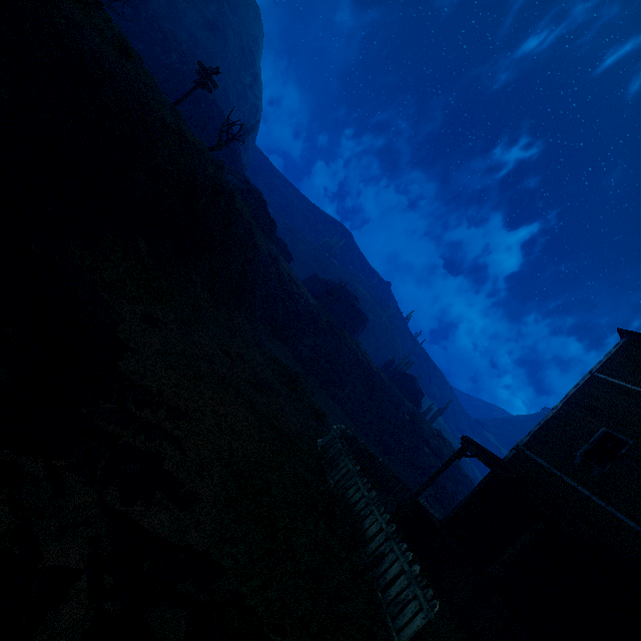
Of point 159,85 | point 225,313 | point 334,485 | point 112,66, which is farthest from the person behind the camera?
point 159,85

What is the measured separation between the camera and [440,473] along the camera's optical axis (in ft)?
37.0

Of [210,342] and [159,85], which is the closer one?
[210,342]

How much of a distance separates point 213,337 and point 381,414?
71.4 feet

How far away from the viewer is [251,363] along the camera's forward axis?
41.3 feet

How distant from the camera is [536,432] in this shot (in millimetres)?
11969

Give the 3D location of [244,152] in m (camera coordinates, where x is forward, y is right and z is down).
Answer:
(60.31, -14.23, -31.57)

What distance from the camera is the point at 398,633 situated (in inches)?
223

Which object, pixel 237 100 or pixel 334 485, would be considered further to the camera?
pixel 237 100

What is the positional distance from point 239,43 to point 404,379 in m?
57.0

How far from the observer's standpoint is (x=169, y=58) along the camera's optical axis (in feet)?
104

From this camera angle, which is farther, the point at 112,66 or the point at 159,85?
the point at 159,85

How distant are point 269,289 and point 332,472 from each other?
18.8m

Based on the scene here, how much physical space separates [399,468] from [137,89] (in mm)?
26897

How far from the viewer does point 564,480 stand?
34.0ft

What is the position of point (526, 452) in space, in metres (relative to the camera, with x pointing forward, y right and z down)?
(11.68, 7.50, 4.80)

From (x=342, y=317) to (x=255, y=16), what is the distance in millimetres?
59243

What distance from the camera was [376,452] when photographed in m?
24.9

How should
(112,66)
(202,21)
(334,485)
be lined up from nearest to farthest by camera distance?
(334,485) < (112,66) < (202,21)

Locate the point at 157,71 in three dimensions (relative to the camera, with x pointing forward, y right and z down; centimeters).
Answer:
(3064, -1556, -2379)

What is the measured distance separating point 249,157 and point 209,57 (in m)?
23.8

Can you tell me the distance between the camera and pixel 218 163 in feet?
55.3

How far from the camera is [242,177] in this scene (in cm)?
3297
